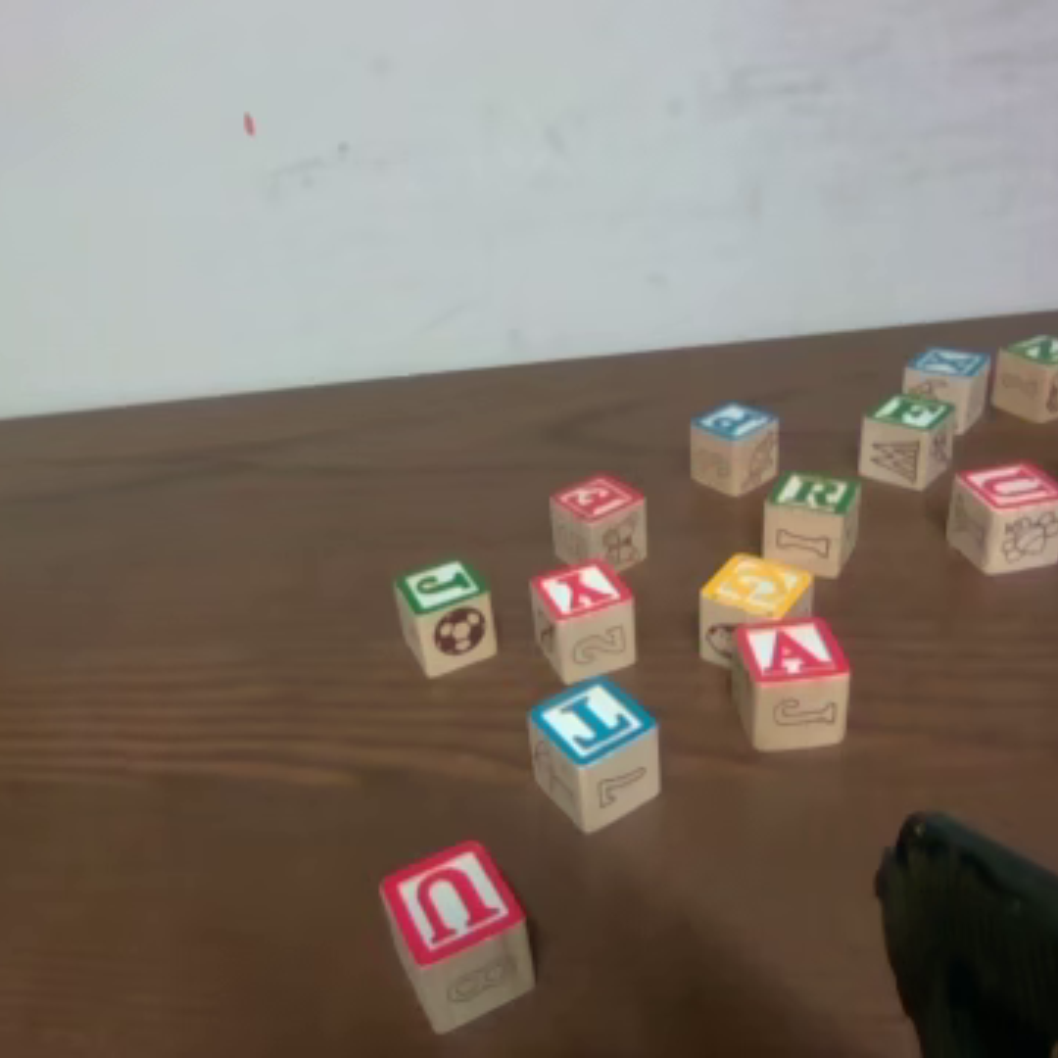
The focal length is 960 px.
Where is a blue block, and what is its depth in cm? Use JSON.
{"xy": [595, 750], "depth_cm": 28.4}
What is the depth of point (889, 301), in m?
0.566
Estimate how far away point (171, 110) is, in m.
0.564
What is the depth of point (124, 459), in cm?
59.3
